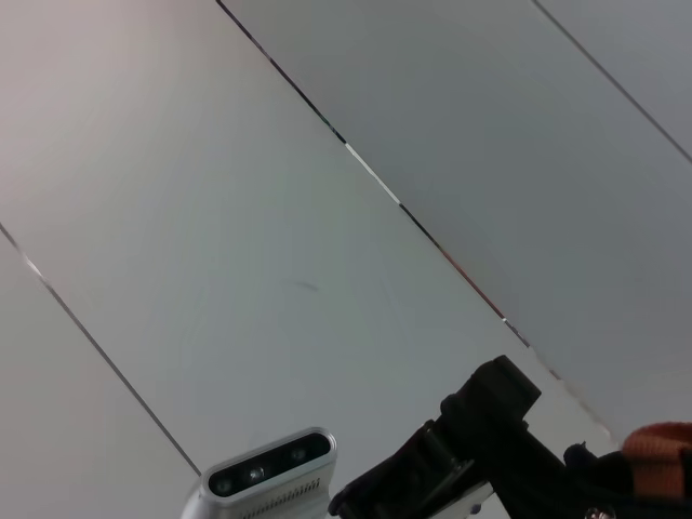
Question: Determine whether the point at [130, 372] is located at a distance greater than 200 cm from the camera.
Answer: No

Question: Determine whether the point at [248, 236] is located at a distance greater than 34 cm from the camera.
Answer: Yes

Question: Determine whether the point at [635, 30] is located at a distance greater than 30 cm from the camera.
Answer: Yes

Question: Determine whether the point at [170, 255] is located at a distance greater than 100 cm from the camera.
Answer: No

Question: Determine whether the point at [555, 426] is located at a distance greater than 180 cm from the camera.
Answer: No

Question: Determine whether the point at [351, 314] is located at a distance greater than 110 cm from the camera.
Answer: No

